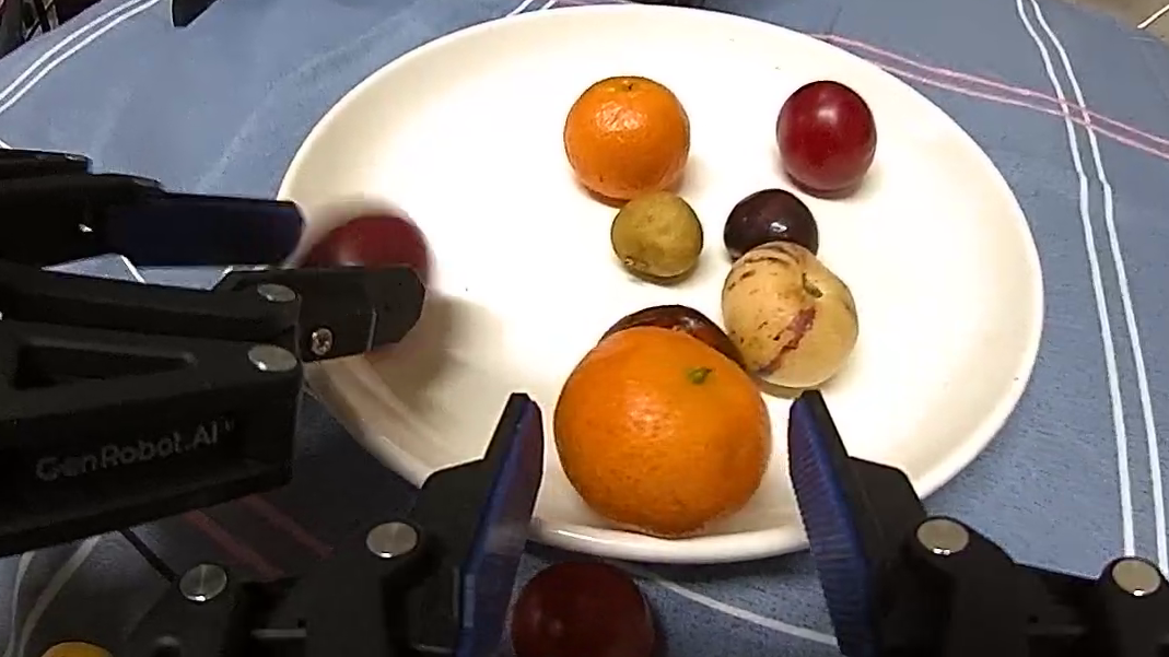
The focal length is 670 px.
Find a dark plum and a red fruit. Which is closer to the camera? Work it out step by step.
Dark plum: at (773, 214), depth: about 20.9 cm
Red fruit: at (828, 136), depth: about 23.9 cm
Depths: 20.9 < 23.9
Closer: dark plum
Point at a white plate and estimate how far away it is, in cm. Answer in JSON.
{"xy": [451, 136], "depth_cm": 25.7}
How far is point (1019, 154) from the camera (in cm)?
28.1
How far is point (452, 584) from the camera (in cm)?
7.1
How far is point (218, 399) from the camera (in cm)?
6.5
